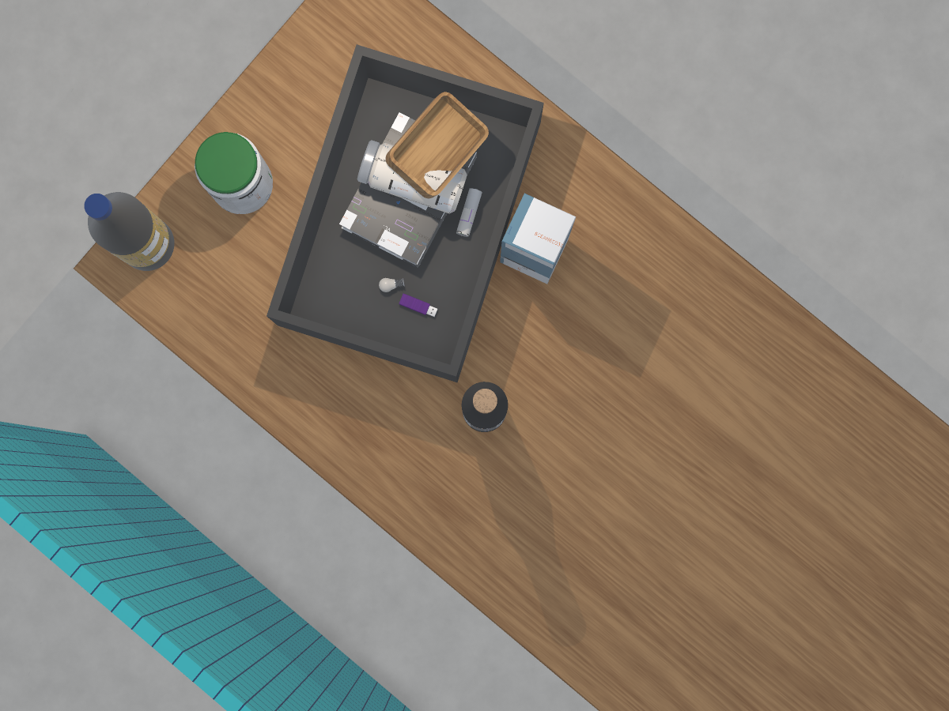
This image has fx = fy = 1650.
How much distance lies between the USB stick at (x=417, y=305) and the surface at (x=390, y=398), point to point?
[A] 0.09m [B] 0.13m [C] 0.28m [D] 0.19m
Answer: [B] 0.13m
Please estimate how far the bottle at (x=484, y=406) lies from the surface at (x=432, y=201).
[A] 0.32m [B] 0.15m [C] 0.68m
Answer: [A] 0.32m
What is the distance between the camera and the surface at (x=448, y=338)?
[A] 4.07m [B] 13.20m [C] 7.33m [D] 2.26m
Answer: [D] 2.26m
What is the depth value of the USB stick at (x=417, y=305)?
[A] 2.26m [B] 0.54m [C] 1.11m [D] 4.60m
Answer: [A] 2.26m
